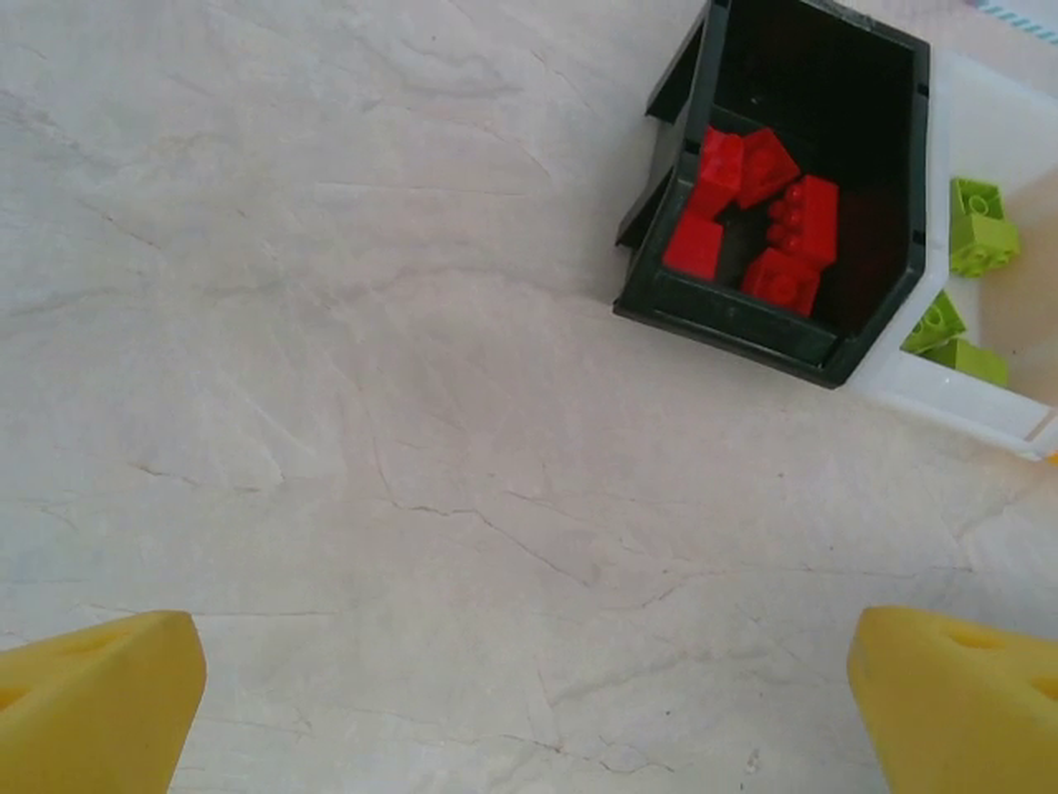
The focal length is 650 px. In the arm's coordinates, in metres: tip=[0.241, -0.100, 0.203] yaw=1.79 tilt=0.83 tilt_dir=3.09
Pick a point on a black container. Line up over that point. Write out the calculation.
Black container: pixel (746, 320)
Where the gripper would land: (398, 632)
Gap right in the image ~ 0.148 m
Gap up in the image ~ 0.135 m
Image right, in the arm's axes = (cos(yaw), sin(yaw)) = (cos(1.79), sin(1.79)) = (-0.217, 0.976)
Image up, in the arm's axes = (-sin(yaw), cos(yaw)) = (-0.976, -0.217)
Move = gap right * image right + gap up * image up = 0.148 * (-0.217, 0.976) + 0.135 * (-0.976, -0.217) = (-0.164, 0.115) m
Goal = tip + move = (0.241, -0.100) + (-0.164, 0.115) = (0.077, 0.015) m
Distance to move = sqrt((-0.164)**2 + 0.115**2) = 0.200 m
Lined up before the move (within 0.02 m)? 0.200 >= 0.02, so no
